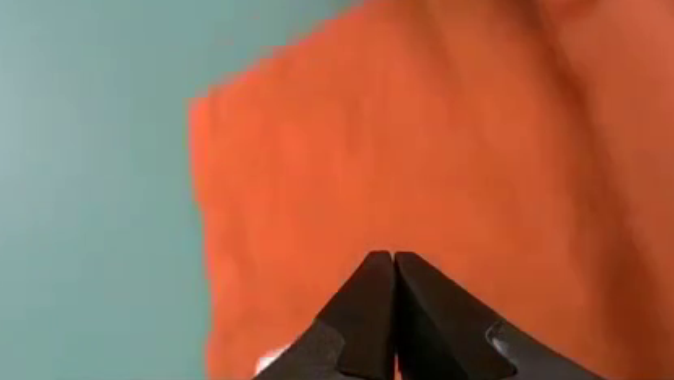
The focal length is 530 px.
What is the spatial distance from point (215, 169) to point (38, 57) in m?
0.172

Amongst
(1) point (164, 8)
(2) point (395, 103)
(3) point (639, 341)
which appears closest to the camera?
(3) point (639, 341)

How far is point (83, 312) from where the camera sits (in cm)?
24.1

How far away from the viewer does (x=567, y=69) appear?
185 mm

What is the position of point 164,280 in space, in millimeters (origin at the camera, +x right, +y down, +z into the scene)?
(-75, 39, 228)

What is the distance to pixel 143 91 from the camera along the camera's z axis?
276 mm

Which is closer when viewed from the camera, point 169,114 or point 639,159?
point 639,159

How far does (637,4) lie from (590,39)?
20 mm

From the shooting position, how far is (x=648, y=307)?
0.150m

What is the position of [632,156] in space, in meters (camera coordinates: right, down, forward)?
(0.093, -0.011, 0.164)

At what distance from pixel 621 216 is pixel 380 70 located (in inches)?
4.20

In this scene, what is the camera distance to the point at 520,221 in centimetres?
17.5

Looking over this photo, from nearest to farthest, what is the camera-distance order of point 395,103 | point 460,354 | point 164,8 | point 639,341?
point 460,354
point 639,341
point 395,103
point 164,8

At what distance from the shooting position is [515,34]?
198 millimetres

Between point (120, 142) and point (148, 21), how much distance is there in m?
0.073

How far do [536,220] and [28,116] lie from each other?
0.945ft

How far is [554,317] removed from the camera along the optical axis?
160 mm

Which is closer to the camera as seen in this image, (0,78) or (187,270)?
(187,270)

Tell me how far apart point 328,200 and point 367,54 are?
0.216 ft

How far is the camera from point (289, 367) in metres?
0.062

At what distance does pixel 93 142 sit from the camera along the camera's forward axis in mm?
279

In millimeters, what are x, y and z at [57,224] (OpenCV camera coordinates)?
(-143, 18, 269)

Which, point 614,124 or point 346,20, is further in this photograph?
point 346,20
